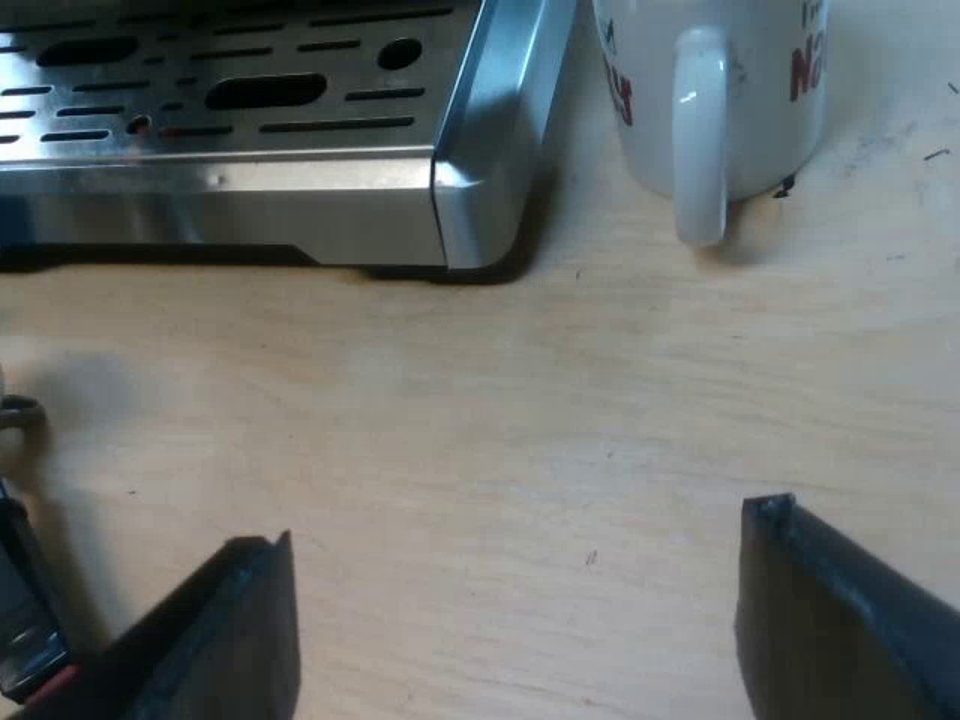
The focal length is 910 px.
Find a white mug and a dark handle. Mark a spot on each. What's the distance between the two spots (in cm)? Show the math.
White mug: at (720, 75), depth ≈ 28.6 cm
Dark handle: at (23, 599), depth ≈ 30.5 cm
Offset in the image plane ≈ 28.0 cm
Depth offset = 30.5 - 28.6 = 1.9 cm
Distance = √(offset in the image plane² + depth offset²) = √(28.0² + 1.9²) = 28.1 cm
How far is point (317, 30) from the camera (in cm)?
39.5
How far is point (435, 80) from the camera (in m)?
0.356
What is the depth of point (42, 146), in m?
0.399
